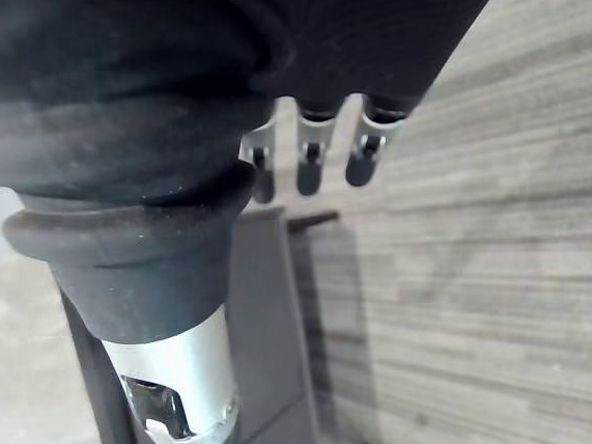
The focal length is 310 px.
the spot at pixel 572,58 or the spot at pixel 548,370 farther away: The spot at pixel 548,370.
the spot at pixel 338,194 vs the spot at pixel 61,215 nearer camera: The spot at pixel 61,215.
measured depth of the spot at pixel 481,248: 597 millimeters.
